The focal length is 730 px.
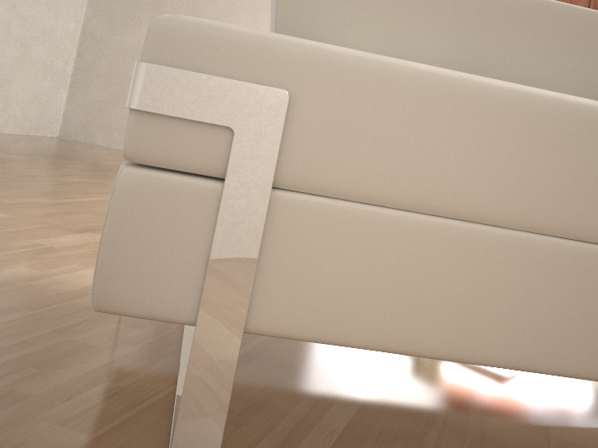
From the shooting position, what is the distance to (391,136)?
3.19 ft

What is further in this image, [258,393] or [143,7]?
[143,7]

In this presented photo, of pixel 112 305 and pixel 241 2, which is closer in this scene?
pixel 112 305

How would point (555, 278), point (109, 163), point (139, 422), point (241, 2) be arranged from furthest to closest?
point (241, 2)
point (109, 163)
point (139, 422)
point (555, 278)

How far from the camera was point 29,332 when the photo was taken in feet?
4.68

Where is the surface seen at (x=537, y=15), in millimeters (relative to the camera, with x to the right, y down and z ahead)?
(381, -328, 1108)

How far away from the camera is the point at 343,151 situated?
3.17 ft

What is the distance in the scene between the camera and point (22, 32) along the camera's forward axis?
549cm

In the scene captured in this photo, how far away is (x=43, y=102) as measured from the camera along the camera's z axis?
5.94 meters

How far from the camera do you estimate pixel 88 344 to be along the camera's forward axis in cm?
142

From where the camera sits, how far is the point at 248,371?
143 centimetres

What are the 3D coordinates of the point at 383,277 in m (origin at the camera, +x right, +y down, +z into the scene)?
(0.11, 0.07, 1.00)

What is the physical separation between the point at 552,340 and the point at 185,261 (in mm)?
516

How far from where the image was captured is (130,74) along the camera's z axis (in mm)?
6000

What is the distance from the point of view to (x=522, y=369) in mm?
1044

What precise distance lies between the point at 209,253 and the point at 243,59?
25 cm

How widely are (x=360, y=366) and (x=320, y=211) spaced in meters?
0.68

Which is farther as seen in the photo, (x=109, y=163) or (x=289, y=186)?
(x=109, y=163)

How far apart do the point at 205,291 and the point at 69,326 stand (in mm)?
635

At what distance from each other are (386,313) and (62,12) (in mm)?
5551

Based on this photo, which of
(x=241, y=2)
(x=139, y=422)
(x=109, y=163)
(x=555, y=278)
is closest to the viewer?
(x=555, y=278)

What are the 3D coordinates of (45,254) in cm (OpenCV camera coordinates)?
(-67, 7, 205)

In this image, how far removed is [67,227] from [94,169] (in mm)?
1920
